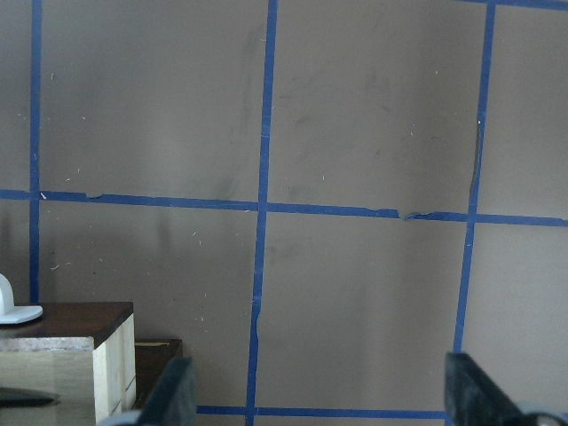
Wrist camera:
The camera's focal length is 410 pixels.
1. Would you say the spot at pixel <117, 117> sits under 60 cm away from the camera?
Yep
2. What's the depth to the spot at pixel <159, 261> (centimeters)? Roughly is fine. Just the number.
46
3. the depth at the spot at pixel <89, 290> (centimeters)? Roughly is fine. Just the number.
46
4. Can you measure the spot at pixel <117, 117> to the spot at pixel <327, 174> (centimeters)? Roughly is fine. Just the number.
23
